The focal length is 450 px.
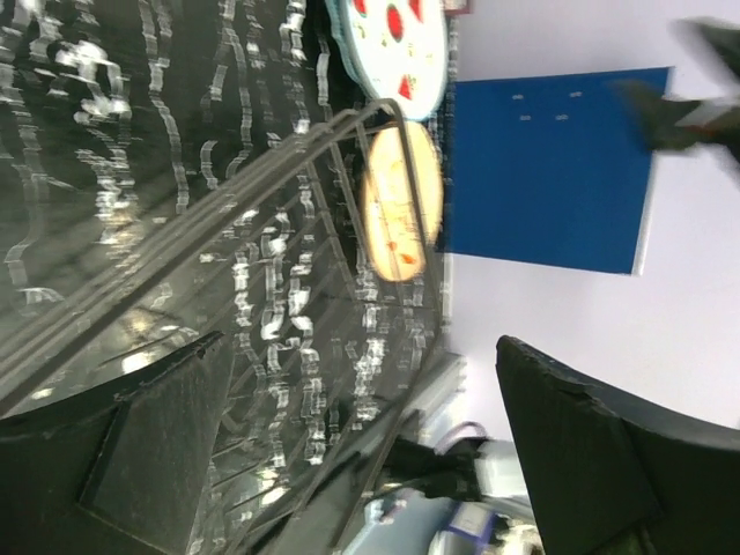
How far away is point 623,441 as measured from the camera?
7.5cm

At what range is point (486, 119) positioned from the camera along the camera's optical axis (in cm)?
71.5

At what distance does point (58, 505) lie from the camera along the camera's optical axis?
0.06 metres

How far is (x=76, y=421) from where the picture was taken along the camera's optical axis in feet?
0.23

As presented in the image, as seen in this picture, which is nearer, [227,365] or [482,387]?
[227,365]

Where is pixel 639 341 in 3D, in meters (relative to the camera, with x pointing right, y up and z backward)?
(0.446, -0.100, -0.743)

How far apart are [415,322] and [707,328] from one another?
0.45 meters

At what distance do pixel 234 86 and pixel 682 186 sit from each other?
656 millimetres

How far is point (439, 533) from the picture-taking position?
0.87 metres

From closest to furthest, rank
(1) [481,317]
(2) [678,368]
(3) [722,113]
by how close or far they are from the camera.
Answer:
1. (3) [722,113]
2. (2) [678,368]
3. (1) [481,317]

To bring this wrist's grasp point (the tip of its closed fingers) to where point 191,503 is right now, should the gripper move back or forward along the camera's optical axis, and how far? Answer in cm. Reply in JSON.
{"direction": "back", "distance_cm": 3.6}

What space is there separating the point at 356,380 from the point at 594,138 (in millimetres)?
484

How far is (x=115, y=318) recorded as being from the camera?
0.29 metres

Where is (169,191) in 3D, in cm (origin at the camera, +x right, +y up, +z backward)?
(-14.1, 6.3, -31.3)

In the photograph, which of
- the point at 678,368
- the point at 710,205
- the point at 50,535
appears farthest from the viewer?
the point at 678,368

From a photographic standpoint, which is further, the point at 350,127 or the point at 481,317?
the point at 481,317

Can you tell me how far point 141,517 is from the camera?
8.7cm

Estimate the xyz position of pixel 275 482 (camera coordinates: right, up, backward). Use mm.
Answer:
(-97, -203, -452)

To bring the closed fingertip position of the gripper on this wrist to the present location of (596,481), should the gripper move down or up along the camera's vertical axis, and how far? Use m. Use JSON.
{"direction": "down", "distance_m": 0.019}

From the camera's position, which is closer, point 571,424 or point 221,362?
point 571,424

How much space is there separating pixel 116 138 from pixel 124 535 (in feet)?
0.86

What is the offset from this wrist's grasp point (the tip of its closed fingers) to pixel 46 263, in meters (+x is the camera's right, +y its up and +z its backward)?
(-0.182, 0.030, -0.103)

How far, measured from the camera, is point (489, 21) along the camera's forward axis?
29.78 inches

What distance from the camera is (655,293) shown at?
0.72 metres

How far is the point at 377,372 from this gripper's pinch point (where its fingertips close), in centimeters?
47.3

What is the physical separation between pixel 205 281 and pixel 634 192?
59.4 cm

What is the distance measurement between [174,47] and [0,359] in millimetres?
220
